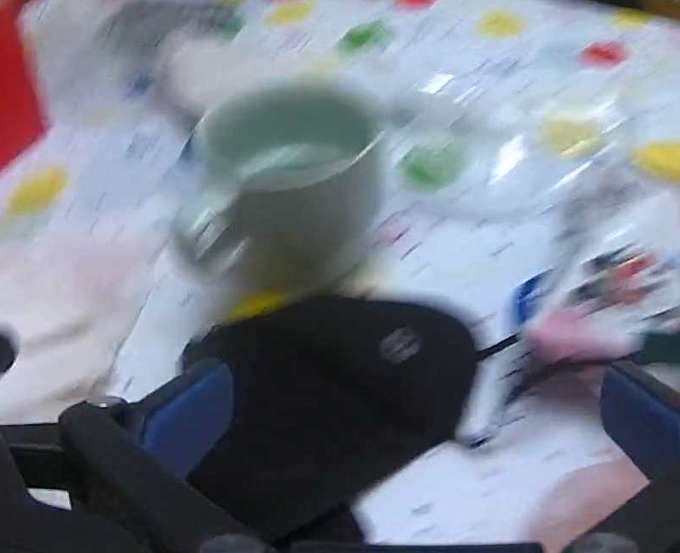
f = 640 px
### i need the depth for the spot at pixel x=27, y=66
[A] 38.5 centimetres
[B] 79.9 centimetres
[A] 38.5 centimetres

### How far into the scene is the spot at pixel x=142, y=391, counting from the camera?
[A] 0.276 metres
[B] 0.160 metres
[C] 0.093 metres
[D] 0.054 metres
[A] 0.276 metres

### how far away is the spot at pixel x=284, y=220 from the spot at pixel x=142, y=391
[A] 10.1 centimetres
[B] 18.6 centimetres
[A] 10.1 centimetres

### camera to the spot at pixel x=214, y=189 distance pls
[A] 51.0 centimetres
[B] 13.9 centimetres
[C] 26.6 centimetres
[C] 26.6 centimetres

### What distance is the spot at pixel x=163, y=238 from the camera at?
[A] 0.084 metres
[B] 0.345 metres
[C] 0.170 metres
[B] 0.345 metres

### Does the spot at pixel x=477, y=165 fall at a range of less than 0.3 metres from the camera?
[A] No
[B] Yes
[A] No

